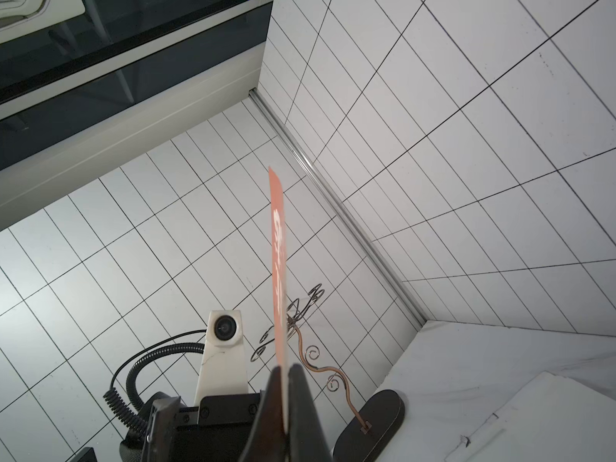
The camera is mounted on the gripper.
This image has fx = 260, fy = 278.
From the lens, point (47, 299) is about 0.607m away.
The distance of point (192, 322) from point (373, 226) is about 0.611m.
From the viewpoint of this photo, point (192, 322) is 0.697m away.
